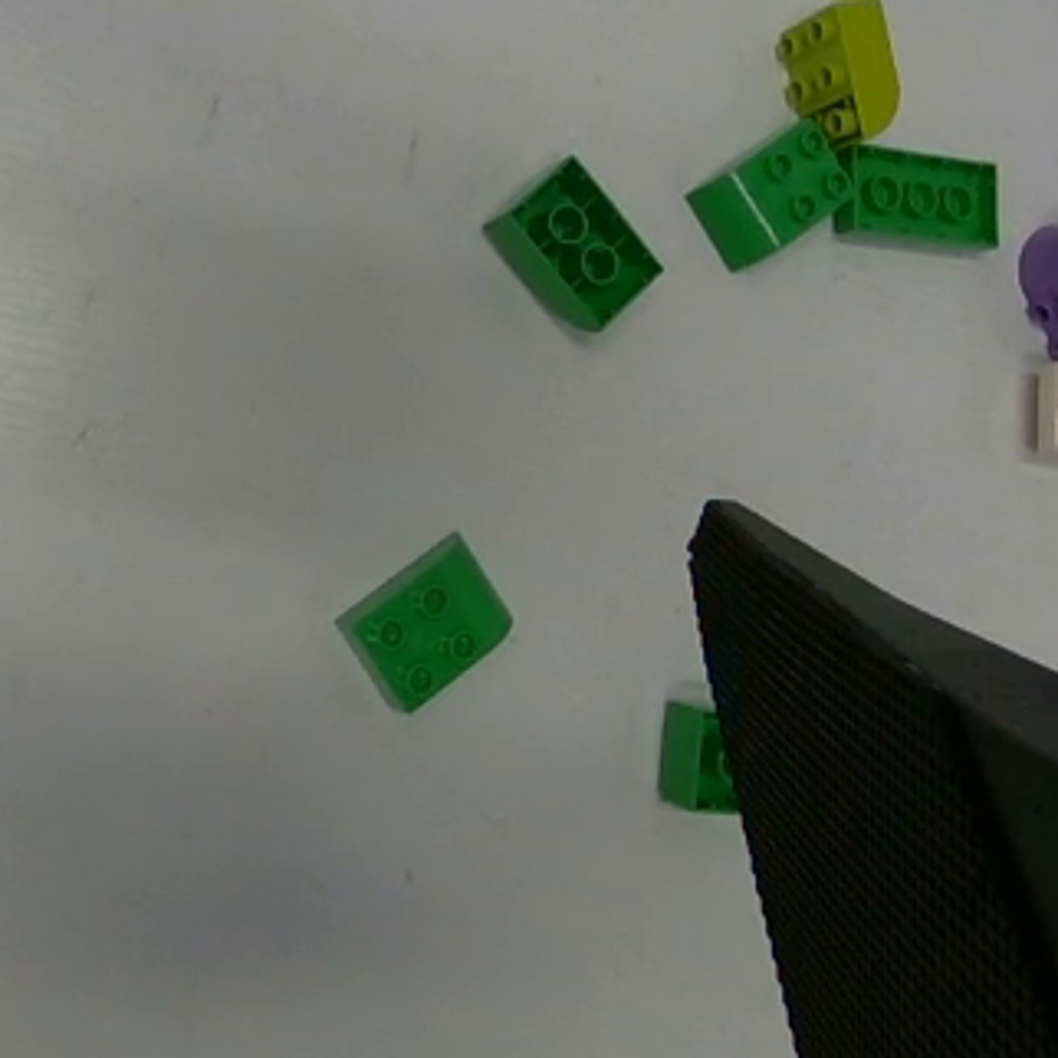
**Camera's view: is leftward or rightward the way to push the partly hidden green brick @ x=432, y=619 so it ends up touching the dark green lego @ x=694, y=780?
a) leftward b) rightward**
b

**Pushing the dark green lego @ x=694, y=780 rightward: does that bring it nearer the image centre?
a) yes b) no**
b

